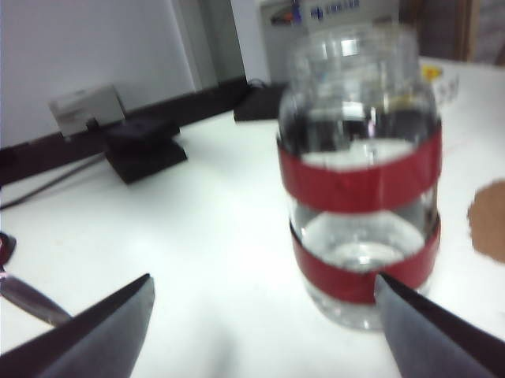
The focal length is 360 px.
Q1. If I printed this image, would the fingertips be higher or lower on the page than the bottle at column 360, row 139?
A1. Lower.

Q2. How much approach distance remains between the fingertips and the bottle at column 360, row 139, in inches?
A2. 1.8 in.

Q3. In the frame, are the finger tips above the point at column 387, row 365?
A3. Yes.

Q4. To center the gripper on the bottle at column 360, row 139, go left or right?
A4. Right.

